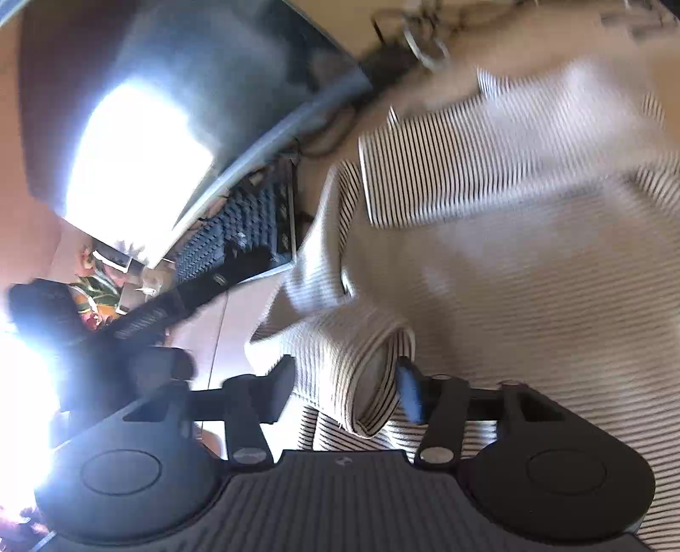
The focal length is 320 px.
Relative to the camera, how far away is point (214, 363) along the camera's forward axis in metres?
0.427

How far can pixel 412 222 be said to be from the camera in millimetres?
226

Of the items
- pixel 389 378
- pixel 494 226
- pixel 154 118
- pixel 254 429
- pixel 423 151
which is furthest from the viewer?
pixel 154 118

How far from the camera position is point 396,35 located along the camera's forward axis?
0.284 metres

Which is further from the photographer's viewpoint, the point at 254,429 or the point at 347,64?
the point at 347,64

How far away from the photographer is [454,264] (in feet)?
0.635

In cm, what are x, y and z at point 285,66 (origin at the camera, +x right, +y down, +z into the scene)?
(-4.7, -17.5, 19.9)

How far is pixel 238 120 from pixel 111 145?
191mm

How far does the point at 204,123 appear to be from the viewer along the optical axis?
263 mm

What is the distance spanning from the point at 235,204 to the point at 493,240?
0.343 meters

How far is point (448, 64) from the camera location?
27.8 centimetres

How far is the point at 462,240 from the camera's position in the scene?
0.636 feet

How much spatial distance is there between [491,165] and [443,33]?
9.92 inches

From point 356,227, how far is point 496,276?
4.83 inches

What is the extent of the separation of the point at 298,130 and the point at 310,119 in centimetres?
2.1

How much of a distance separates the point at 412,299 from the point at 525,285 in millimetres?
76

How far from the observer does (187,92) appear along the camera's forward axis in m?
0.227

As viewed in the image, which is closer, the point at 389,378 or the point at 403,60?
the point at 389,378

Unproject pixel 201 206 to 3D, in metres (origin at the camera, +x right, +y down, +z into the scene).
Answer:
(-0.199, -0.120, 0.397)

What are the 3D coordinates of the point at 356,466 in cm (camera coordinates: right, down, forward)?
(0.2, 3.4, 5.6)

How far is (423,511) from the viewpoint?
43mm

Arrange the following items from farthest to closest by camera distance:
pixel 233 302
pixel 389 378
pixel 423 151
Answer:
pixel 233 302
pixel 423 151
pixel 389 378

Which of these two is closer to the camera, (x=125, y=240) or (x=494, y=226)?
(x=494, y=226)
